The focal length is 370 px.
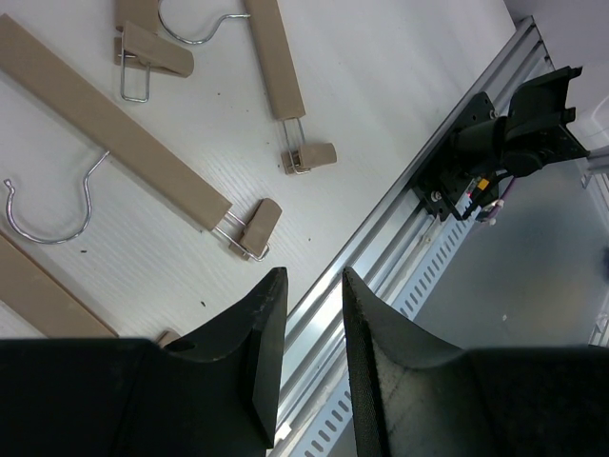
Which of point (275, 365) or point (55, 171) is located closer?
point (275, 365)

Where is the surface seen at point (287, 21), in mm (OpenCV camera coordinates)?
(-21, -199, 354)

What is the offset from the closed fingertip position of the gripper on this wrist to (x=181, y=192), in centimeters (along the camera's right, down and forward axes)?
(-9.9, -4.7, 13.5)

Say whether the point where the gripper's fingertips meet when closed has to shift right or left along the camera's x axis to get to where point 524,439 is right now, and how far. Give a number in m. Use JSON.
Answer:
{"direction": "right", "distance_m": 0.016}

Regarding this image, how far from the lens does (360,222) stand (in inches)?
15.60

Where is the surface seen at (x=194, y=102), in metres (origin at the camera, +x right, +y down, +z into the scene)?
(-0.094, -0.104, 0.304)

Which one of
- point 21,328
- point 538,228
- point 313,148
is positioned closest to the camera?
point 21,328

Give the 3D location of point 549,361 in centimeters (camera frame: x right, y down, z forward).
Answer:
(2.1, 1.1, 3.2)

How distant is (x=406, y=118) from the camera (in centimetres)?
43.9

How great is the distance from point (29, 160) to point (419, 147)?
383 mm

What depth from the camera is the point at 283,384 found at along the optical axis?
0.341 metres

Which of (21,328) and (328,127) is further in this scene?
(328,127)

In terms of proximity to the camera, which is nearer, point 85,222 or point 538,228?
point 85,222

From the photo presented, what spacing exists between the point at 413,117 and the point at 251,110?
8.33 inches

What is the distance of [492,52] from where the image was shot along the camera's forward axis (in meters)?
0.541

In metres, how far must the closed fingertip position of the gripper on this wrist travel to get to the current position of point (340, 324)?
0.242

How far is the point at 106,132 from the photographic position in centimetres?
25.7

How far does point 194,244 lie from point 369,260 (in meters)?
0.188

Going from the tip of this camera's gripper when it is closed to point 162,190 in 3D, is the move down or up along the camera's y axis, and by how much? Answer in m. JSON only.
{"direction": "up", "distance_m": 0.048}

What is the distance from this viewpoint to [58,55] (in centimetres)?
25.5

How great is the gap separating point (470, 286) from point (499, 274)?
0.219 feet

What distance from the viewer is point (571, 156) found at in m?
0.358

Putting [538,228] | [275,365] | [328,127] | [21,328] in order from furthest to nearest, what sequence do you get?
[538,228], [328,127], [21,328], [275,365]

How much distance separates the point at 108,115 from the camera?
0.847ft

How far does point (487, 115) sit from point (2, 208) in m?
0.537

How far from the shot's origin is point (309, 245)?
0.361 m

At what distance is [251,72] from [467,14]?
0.361m
